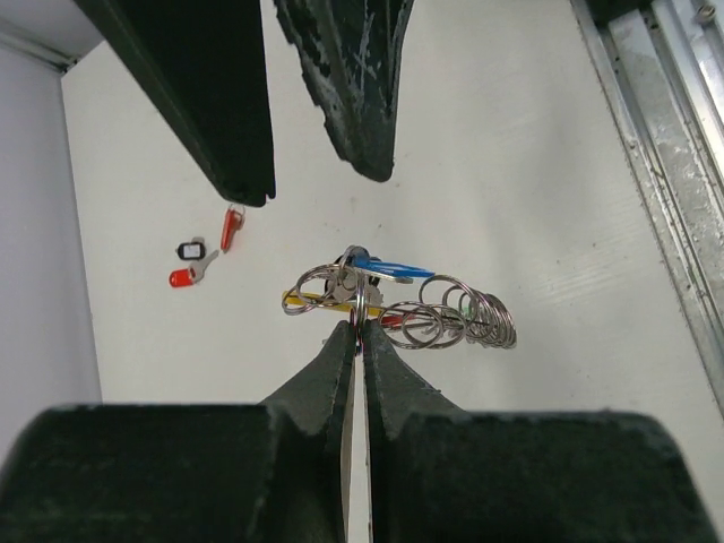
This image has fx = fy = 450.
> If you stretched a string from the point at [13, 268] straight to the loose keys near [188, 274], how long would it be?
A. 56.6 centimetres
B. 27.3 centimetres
B
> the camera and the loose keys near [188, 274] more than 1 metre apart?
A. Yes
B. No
B
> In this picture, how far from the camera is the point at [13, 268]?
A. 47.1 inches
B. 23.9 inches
B
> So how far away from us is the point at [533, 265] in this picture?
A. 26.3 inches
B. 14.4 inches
B
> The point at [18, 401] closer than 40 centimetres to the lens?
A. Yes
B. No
B
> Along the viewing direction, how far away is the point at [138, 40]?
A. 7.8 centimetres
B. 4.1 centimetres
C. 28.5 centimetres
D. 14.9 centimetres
A
